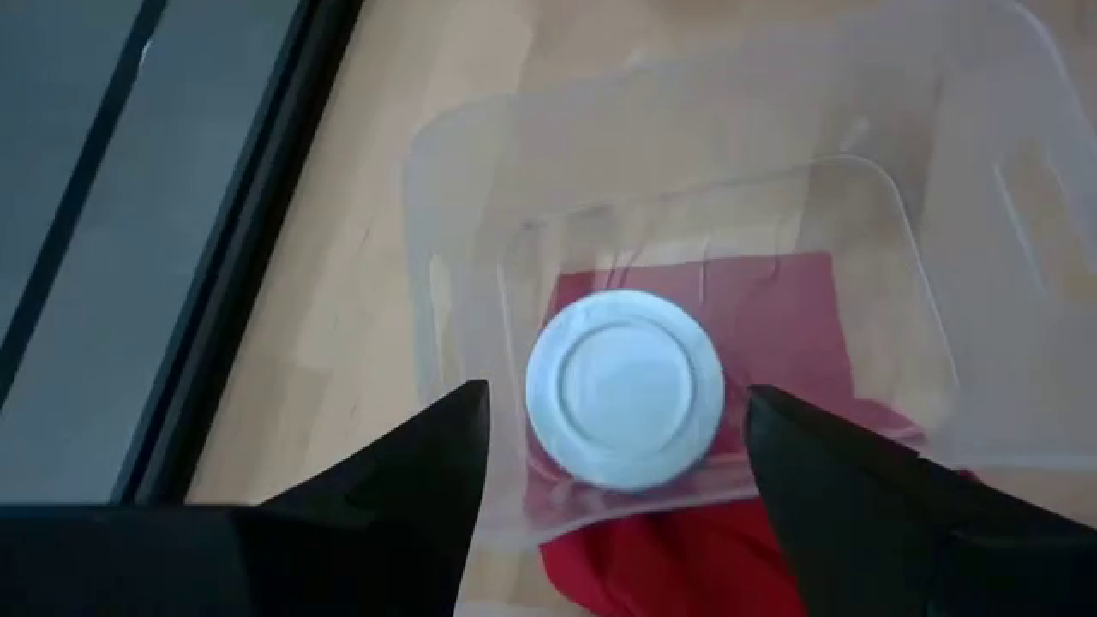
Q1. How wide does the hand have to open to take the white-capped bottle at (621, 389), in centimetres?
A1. About 4.5 cm, judging by the image.

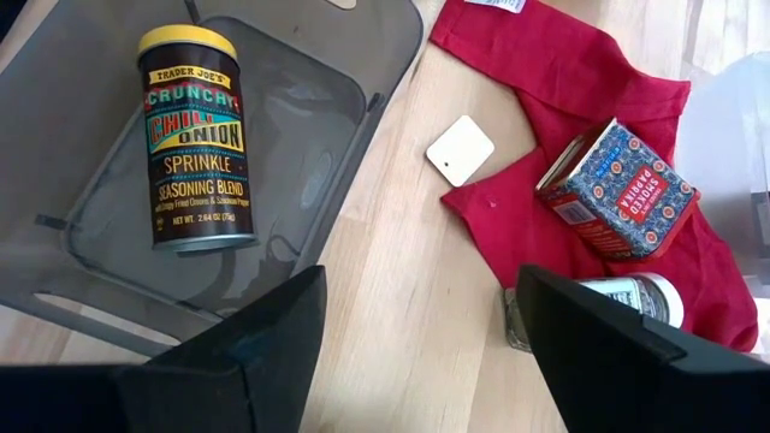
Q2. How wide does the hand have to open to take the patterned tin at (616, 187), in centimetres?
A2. About 8.9 cm, judging by the image.

